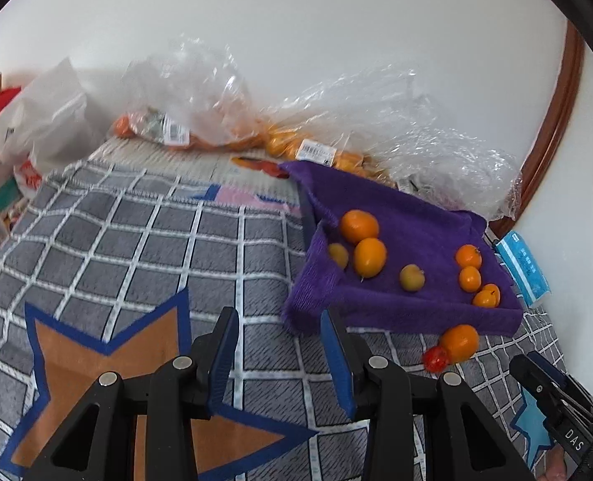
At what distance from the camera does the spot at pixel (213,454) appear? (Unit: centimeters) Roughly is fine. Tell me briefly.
From the lens, the spot at pixel (213,454) is about 9 cm away.
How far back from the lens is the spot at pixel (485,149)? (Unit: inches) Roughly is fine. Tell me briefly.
The spot at pixel (485,149) is at a depth of 12 in.
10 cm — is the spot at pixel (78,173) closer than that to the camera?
no
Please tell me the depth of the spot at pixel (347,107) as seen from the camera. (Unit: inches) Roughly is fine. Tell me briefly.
The range from the camera to the spot at pixel (347,107) is 14 in.
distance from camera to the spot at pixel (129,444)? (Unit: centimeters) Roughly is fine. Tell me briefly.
In camera coordinates, the spot at pixel (129,444) has a depth of 4 cm.
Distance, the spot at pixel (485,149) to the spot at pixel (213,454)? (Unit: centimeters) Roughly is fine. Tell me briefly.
Straight-line distance, the spot at pixel (485,149) to the spot at pixel (213,454): 47 cm.
